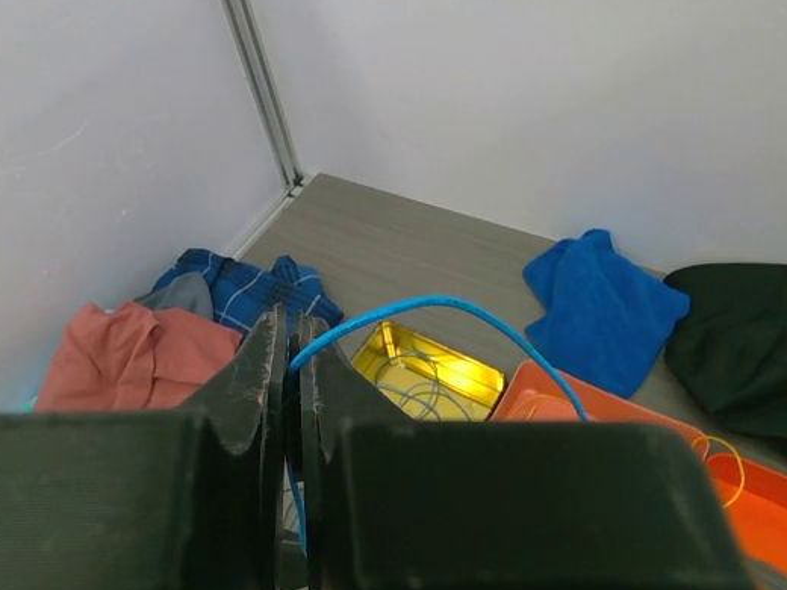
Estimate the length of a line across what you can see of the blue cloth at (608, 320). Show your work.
True span ≈ 18.4 cm
Edge pixels: (534, 261), (656, 358)
Span in pixels = √((656 - 534)² + (358 - 261)²) = 156 px
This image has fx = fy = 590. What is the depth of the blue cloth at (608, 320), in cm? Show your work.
Distance from the camera = focal length · true span / span in pixels = 590 · 18.4 / 156 = 69.6 cm
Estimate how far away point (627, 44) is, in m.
0.580
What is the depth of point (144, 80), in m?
0.781
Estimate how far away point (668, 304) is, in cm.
66.7
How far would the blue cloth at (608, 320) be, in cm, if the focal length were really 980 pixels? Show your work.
Distance from the camera = focal length · true span / span in pixels = 980 · 18.4 / 156 = 115.6 cm
